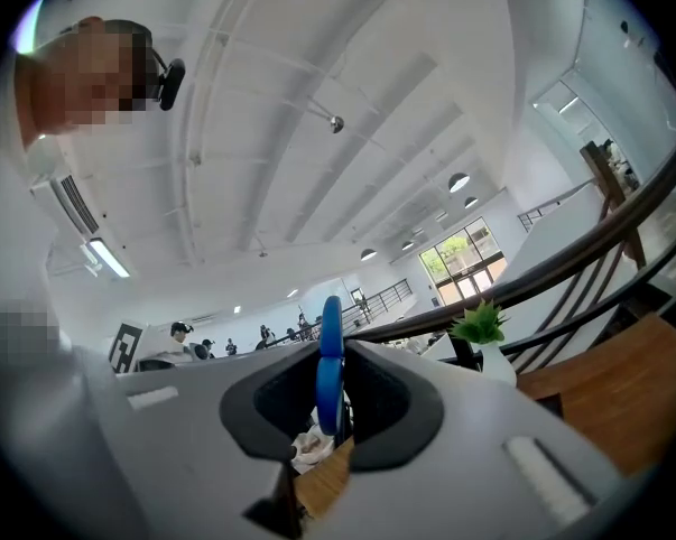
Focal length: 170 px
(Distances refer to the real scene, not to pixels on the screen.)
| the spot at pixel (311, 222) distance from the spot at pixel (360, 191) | 1.71 m. |
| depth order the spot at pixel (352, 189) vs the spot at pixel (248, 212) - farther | The spot at pixel (352, 189). |
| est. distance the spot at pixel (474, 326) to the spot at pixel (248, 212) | 4.11 m. |
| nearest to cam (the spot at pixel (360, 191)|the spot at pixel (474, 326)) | The spot at pixel (474, 326). |
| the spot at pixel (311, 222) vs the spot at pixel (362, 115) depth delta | 2.58 m. |
